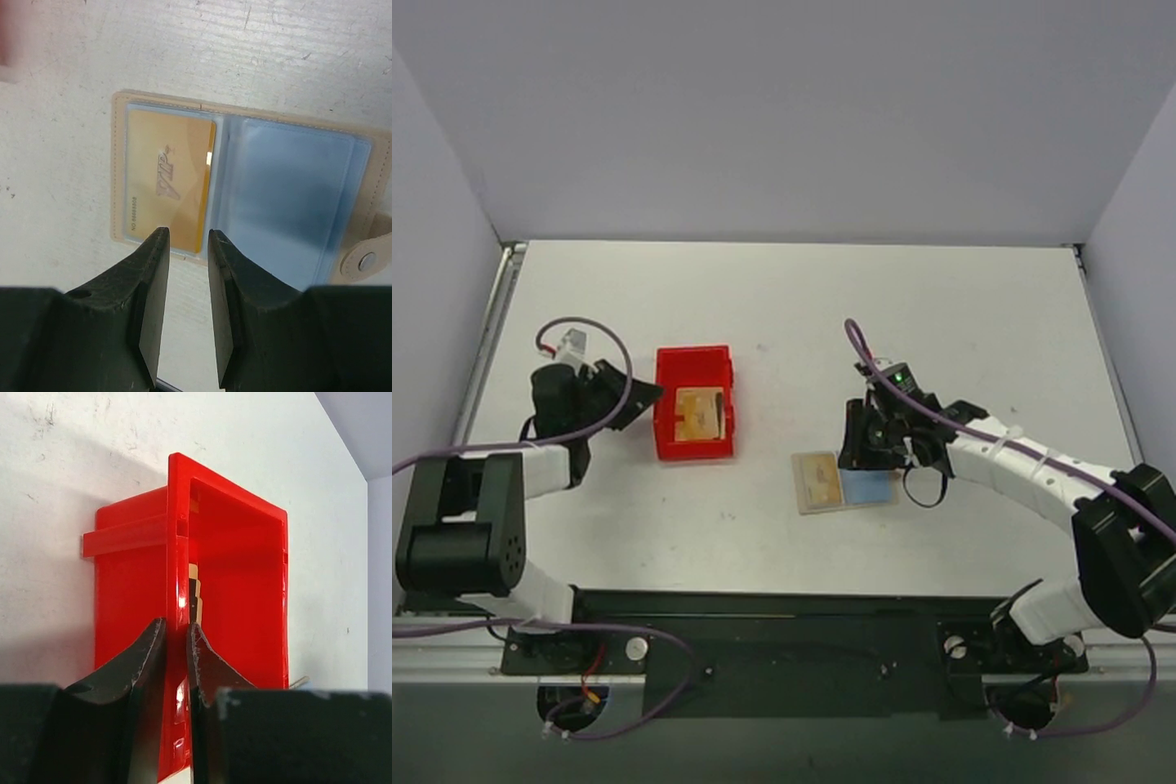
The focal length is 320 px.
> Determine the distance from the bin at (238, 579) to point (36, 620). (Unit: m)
about 0.141 m
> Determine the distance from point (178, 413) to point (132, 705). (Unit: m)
about 0.258 m
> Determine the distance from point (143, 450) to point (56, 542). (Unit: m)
about 0.099 m
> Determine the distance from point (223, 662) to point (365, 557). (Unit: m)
about 0.818 m
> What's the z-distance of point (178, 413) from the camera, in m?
about 0.263 m
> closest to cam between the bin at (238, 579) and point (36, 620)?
point (36, 620)
